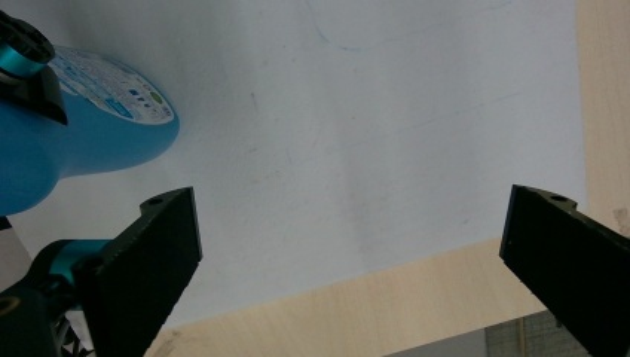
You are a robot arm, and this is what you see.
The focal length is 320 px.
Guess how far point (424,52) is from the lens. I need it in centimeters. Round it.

26 cm

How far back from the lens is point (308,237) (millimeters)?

298 mm

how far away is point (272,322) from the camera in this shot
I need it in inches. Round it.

13 in

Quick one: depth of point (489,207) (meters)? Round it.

0.30 m

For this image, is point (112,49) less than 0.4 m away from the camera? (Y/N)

Y

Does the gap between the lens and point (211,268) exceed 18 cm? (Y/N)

Y

